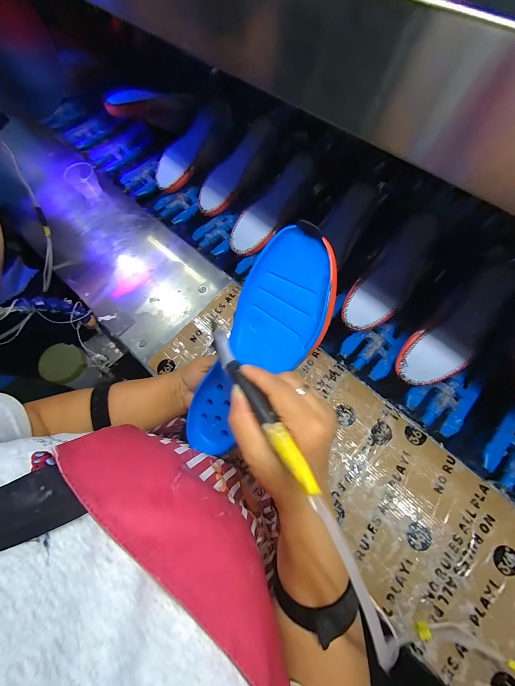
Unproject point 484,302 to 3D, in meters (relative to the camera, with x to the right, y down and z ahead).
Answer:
(0.379, -0.068, 0.453)

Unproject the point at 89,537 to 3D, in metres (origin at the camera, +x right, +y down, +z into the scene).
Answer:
(-0.102, 0.118, 0.164)

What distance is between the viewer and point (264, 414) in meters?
0.198

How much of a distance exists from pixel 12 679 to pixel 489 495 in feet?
1.712

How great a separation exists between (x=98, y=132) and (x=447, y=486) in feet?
3.735

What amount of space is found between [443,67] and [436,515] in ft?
2.250

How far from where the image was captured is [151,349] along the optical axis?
1.661 feet

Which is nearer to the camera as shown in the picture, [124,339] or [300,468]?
[300,468]

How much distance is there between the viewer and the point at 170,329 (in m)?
0.517

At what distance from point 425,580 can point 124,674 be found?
396 millimetres

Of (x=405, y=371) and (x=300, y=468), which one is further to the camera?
(x=405, y=371)

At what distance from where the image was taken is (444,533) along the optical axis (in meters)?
0.378

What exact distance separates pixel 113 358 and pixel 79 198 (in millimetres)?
398

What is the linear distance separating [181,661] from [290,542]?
9.1 centimetres

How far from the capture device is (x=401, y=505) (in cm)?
39.2

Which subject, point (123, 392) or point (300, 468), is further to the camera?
point (123, 392)

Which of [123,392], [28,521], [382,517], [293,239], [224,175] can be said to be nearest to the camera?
[28,521]

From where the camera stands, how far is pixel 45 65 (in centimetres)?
76.0

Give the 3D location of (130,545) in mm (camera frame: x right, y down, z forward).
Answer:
(-78, 124, 166)

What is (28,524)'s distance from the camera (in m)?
0.147

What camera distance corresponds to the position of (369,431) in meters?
0.426

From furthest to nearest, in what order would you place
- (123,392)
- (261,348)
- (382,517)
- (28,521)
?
(382,517), (123,392), (261,348), (28,521)

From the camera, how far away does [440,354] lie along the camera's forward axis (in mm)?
459
